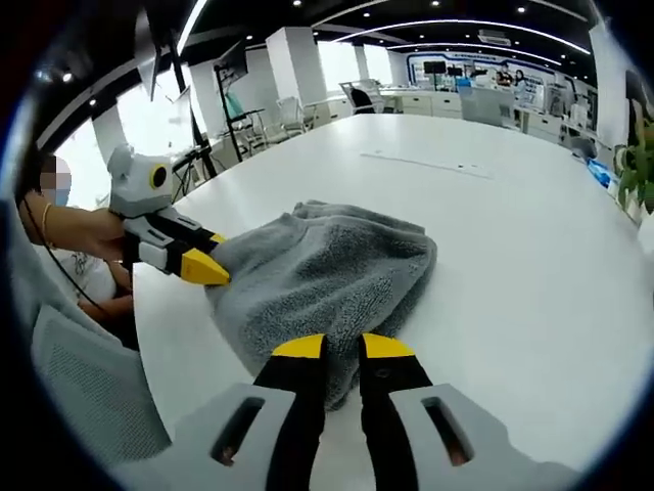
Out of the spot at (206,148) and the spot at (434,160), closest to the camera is the spot at (434,160).
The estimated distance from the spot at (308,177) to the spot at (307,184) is 3.5 cm.
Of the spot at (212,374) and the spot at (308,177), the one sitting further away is the spot at (308,177).
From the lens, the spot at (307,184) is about 40.8 cm away.
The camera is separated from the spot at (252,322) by 13.1 cm.
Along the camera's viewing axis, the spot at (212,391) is 13.3 cm out.
